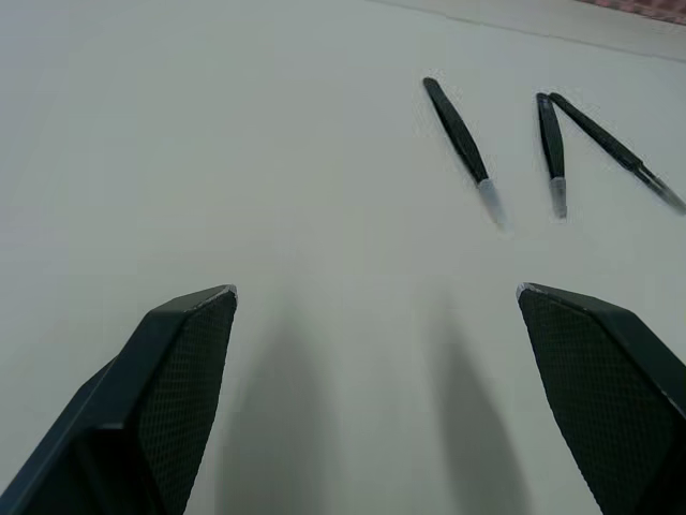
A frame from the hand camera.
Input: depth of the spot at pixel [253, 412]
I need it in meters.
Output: 0.104
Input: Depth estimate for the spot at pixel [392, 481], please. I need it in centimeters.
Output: 9.9
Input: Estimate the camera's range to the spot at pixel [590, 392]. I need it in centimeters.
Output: 7.3
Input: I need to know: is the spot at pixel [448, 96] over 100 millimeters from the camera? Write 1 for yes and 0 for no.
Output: 1
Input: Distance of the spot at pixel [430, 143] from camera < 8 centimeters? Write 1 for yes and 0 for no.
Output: 0
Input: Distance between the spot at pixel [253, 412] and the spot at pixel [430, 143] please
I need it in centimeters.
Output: 14.6
